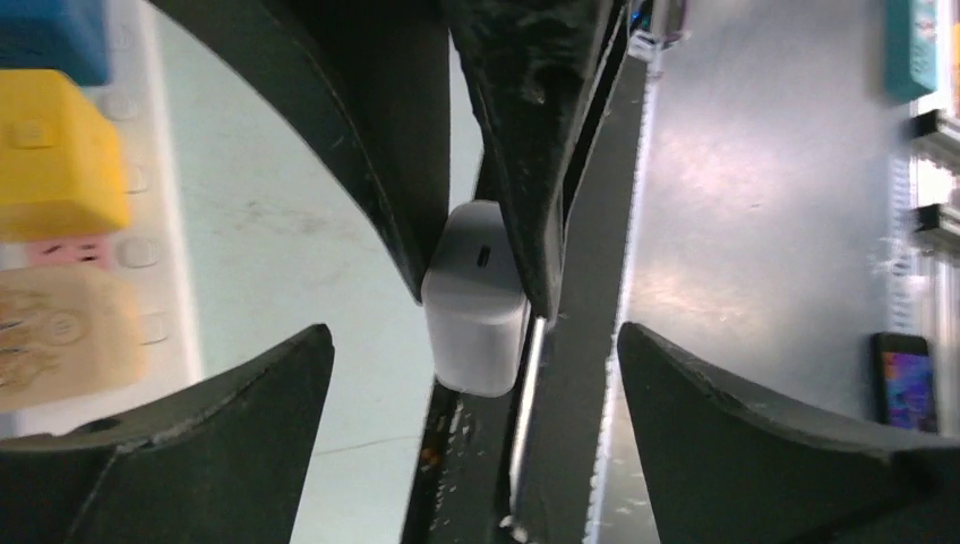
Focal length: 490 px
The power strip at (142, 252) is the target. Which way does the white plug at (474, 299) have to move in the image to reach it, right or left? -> left
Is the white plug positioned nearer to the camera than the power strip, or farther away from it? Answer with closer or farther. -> closer
